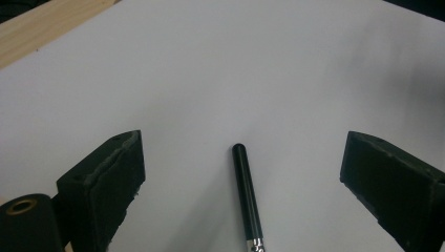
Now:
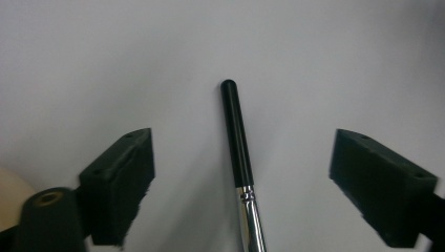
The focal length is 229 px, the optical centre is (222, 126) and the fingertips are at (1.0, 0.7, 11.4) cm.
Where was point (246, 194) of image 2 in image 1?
[256, 247]
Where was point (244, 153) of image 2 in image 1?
[253, 208]
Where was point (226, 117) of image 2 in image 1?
[236, 175]
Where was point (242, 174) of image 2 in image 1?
[252, 227]
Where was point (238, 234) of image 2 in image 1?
out of view
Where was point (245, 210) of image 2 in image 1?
out of view
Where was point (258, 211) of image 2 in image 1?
out of view
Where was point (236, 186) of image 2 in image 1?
[247, 238]
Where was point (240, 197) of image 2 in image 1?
[251, 249]
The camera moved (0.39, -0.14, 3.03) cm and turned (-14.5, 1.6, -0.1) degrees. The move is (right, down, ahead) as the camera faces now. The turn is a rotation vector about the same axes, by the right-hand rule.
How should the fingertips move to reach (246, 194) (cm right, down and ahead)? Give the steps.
Same point in image 1: (256, 247)
Lens distortion: small
Corrected for the turn = (256, 247) rotated by (14.5, -1.6, 0.1) degrees = (247, 180)
Shift in y = 180 - 194 = -14 px
Pixels from centre = 180 - 126 = 54 px
Depth = (focal length * move down - pixels from centre * move ahead) / shift = (229 * (-0.14) - 54 * 3.03) / (-14) = (-32.06 - 163.62) / (-14) = -195.68 / (-14) = 14.0 cm
Right of the camera = (x - centre x) * depth / focal length = (246 - 222) * 14.0 / 229 = 1.5 cm
Down from the camera = (y - centre y) * depth / focal length = (194 - 126) * 14.0 / 229 = 4.2 cm
Offset = (right, down, depth) - fingertips = (1.5, 4.2, 14.0) - (1.0, 0.7, 11.4) = (0.5, 3.5, 2.6) cm
Would closing now pinch that exact spot? no
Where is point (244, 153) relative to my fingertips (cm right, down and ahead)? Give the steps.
Same point in image 1: (253, 208)
Lens distortion: small
Corrected for the turn = (253, 208) rotated by (14.5, -1.6, 0.1) degrees = (245, 147)
Shift in y = 147 - 153 = -6 px, too small to triangulate
Depth ≈ 15.0 cm
Right of the camera = (x - centre x) * depth / focal length = (244 - 222) * 15.0 / 229 = 1.4 cm
Down from the camera = (y - centre y) * depth / focal length = (153 - 126) * 15.0 / 229 = 1.8 cm
Offset = (right, down, depth) - fingertips = (1.4, 1.8, 15.0) - (1.0, 0.7, 11.4) = (0.4, 1.1, 3.6) cm
Would closing now pinch that exact spot? no
